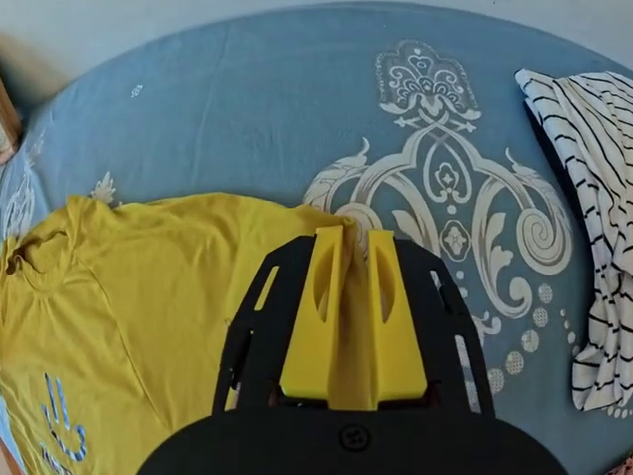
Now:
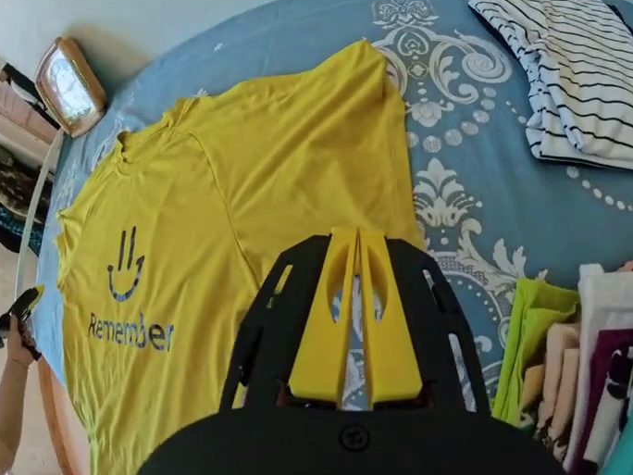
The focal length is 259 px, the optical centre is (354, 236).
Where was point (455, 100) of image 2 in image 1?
[503, 312]
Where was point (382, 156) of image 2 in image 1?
hidden
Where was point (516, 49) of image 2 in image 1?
[596, 235]
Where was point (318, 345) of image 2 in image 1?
moved
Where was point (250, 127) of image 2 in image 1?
[180, 305]
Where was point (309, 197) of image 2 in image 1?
hidden
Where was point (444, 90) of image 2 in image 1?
[491, 291]
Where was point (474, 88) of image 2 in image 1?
[528, 286]
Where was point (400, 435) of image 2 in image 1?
on the gripper
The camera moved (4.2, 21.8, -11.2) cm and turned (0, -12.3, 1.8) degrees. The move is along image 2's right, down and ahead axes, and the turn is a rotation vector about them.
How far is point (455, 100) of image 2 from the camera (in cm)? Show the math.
In image 1: (503, 312)
Lens distortion: too large to triangulate
Depth by eye ≈ 26.9 cm
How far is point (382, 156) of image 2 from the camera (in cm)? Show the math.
In image 1: hidden, so can't triangulate
Depth by eye ≈ 26.8 cm
